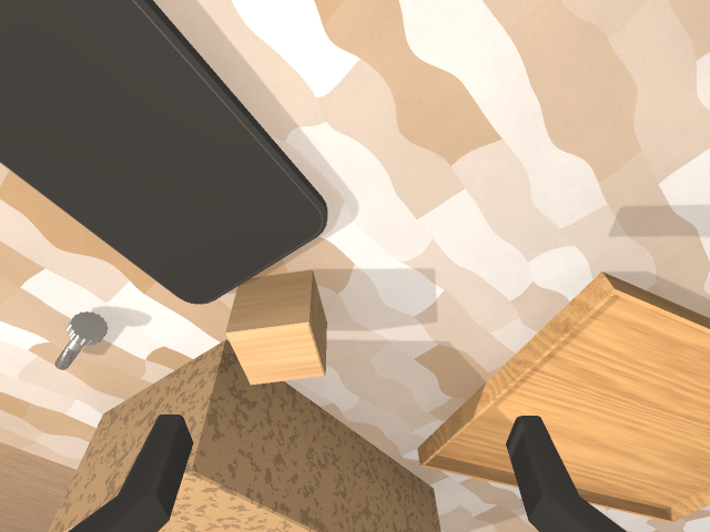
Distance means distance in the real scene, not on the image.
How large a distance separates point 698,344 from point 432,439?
14.2cm

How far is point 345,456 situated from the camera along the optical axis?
9.24 inches

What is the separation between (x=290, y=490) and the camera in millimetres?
189

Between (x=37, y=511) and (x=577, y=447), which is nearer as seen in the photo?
(x=577, y=447)

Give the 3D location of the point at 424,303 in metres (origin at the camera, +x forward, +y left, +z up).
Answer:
(0.194, -0.030, -0.016)

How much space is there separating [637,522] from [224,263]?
381mm

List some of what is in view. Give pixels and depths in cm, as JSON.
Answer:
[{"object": "phone", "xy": [146, 144], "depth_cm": 13.7}, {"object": "bolt", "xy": [80, 335], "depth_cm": 18.1}, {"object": "cube", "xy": [279, 328], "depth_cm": 15.8}, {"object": "tray", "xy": [600, 403], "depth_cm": 24.0}, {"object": "box", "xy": [251, 460], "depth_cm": 18.0}]

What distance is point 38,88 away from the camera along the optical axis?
4.96 inches

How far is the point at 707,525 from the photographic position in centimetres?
35.5

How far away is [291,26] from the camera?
0.13 m

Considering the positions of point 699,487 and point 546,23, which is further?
point 699,487

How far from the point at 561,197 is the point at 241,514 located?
0.17 m

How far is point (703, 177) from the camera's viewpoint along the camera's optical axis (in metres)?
0.16

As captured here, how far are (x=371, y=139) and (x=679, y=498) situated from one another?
34.9cm

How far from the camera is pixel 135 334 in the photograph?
200 mm

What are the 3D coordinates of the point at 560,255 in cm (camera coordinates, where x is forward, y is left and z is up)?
(18.0, -8.3, 0.4)

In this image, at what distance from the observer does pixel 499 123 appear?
0.14 m

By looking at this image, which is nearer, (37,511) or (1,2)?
(1,2)
